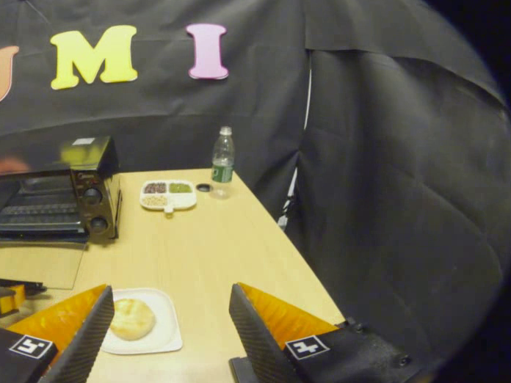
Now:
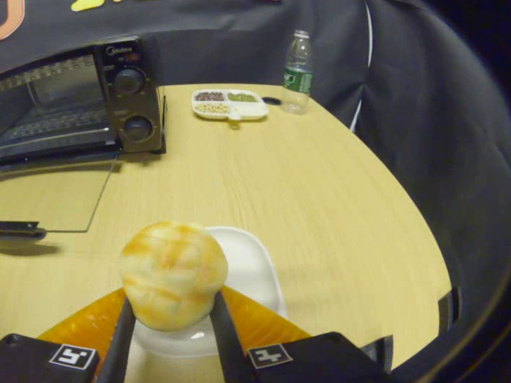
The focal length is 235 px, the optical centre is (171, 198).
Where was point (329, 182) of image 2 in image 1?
[230, 256]
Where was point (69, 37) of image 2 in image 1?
[48, 115]
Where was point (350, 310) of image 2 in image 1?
[234, 338]
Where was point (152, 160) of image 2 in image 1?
[109, 243]
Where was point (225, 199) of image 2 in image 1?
[153, 272]
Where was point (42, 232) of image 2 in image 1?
[43, 289]
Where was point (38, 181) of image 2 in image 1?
[31, 252]
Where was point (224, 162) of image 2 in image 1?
[156, 245]
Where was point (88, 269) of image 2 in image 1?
hidden
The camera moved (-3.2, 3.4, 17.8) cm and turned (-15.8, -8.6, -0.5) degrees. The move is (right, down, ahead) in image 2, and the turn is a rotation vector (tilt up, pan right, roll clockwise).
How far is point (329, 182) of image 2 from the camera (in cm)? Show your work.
Match in image 1: (230, 256)
Lens distortion: too large to triangulate
Depth by eye ≈ 27.3 cm
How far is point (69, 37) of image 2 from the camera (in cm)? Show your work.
Match in image 1: (48, 115)
Lens distortion: too large to triangulate
Depth by eye ≈ 56.0 cm
